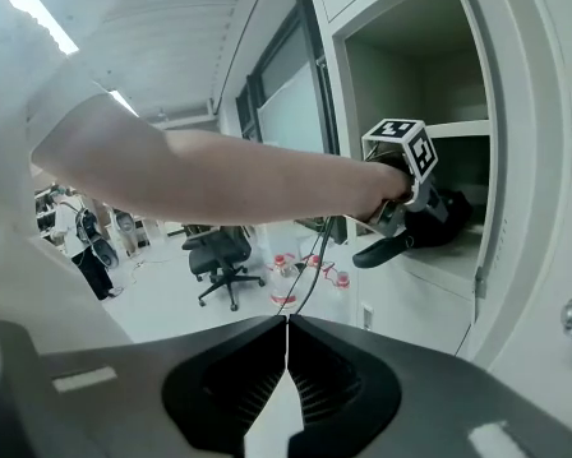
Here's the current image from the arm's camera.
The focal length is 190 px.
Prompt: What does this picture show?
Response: A person's bare arm reaches a hand-held device with a marker-covered cube into an open cabinet, in a bright room with an office chair and other people in the background.

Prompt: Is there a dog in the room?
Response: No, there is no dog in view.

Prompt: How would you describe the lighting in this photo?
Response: Bright, cool indoor lighting

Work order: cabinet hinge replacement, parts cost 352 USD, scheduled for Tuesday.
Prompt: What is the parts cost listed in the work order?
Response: The parts cost is 352 USD.

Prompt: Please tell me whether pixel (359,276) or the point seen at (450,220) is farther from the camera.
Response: Pixel (359,276).

